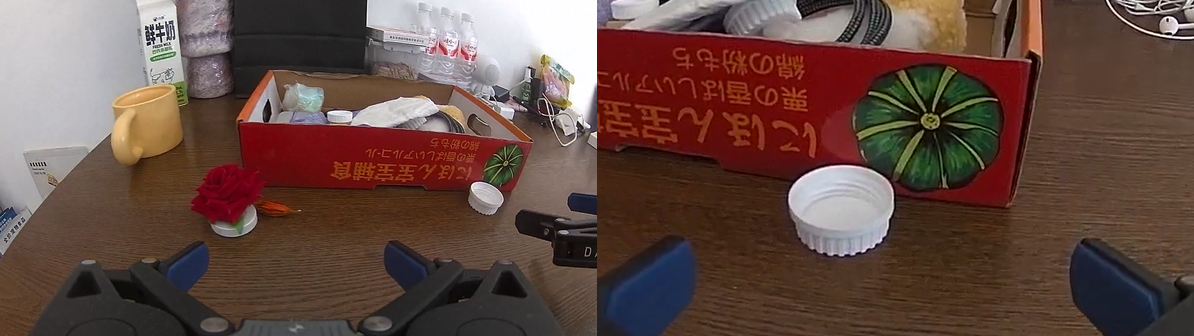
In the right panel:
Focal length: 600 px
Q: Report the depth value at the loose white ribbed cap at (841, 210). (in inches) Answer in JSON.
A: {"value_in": 9.0}
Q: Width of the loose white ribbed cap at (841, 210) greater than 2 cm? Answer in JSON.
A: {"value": true}
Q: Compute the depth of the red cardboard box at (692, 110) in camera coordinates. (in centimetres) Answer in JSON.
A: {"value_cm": 25.5}
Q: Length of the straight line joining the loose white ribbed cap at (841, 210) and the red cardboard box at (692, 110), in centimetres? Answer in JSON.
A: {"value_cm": 8.3}
